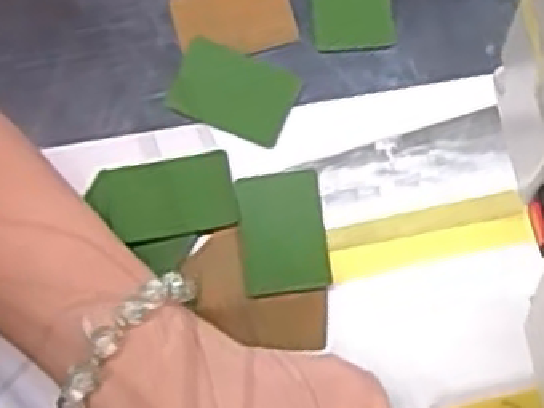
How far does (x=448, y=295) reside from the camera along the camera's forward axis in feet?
1.349

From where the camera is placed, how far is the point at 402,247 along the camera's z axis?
1.373ft

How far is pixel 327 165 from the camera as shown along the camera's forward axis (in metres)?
0.429

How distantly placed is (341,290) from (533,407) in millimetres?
89

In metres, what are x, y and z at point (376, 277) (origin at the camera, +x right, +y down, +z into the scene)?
(0.044, 0.030, 0.416)

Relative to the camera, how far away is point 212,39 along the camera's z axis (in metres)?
0.450

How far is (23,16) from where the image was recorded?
453 mm

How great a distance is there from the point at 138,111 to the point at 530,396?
204 mm

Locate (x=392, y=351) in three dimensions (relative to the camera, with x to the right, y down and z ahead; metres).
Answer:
(0.050, 0.060, 0.408)

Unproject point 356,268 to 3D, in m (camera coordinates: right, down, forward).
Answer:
(0.035, 0.026, 0.418)

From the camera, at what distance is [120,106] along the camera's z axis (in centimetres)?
44.5

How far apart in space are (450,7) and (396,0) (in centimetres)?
2.5

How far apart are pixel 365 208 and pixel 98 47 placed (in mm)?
139

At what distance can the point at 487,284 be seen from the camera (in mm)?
410

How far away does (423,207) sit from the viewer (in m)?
0.424

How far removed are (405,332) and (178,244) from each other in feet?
0.331

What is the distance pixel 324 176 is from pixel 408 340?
77 mm

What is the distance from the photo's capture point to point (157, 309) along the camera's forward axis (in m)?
0.357
